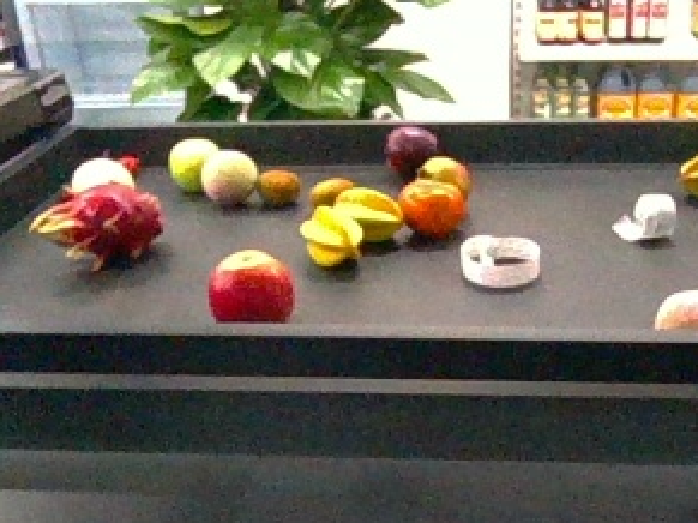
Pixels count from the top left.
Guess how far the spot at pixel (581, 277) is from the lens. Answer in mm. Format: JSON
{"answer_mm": 1158}
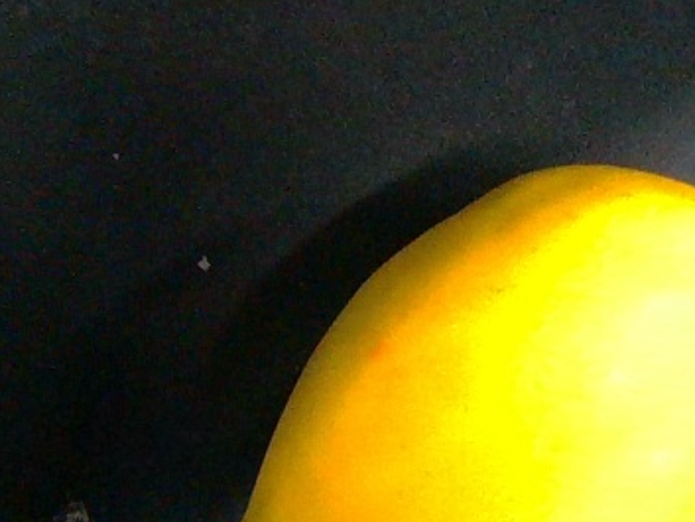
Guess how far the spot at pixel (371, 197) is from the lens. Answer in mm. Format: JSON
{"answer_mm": 143}
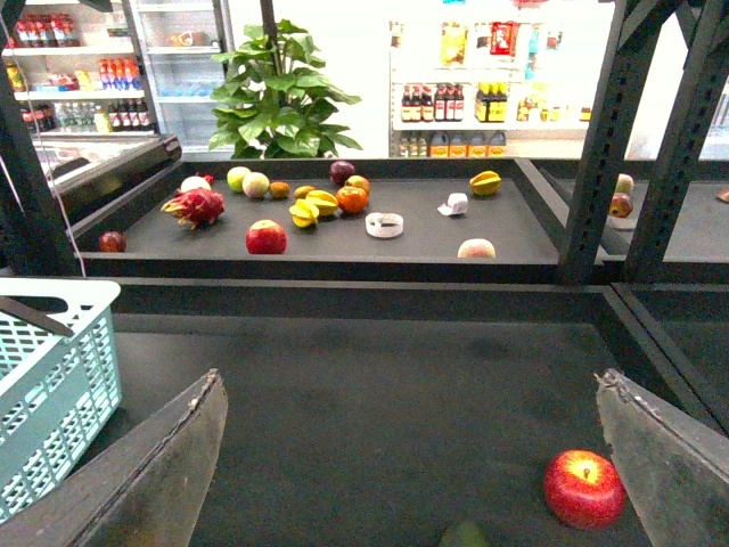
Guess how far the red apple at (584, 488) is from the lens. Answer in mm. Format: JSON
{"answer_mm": 479}
